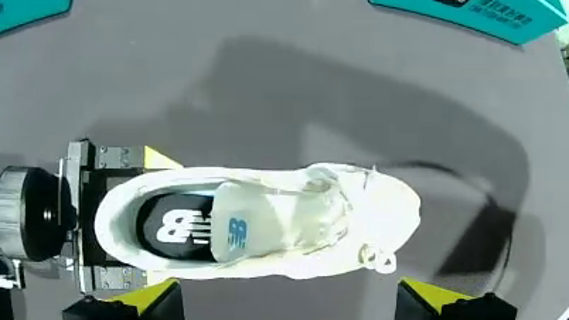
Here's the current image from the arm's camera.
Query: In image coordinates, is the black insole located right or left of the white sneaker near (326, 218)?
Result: left
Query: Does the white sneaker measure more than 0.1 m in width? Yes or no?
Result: no
